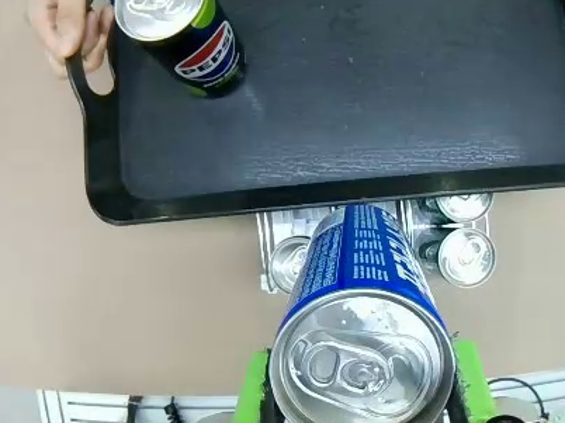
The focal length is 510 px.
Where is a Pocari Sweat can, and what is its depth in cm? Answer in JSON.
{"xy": [361, 343], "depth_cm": 12.7}
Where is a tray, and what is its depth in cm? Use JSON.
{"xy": [381, 47], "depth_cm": 35.0}
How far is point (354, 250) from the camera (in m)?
0.16
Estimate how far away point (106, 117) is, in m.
0.35
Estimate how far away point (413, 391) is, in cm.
12.7
